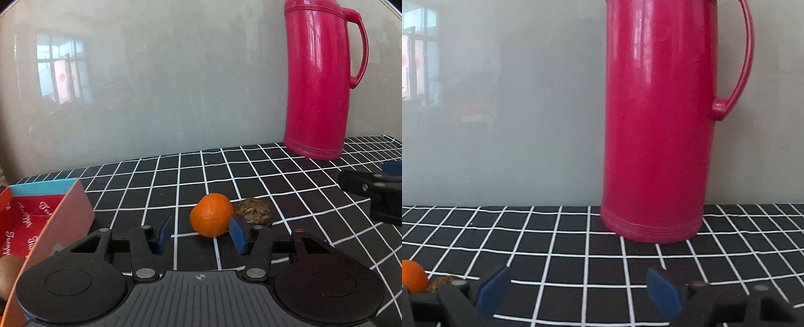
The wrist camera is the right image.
Tell me the distance between the checked cloth at (759, 248) and point (515, 121). Report lengths in mm.
Answer:
Estimated: 369 mm.
Distance of the red flask at (658, 114) from the lens, in mm?
Answer:
291 mm, roughly.
Verify: the checked cloth at (759, 248) has smaller depth from the camera than point (515, 121). True or false?
Answer:
True
Can you estimate how far point (736, 270) is from the red flask at (658, 114), in mm?
Answer:
Estimated: 184 mm.
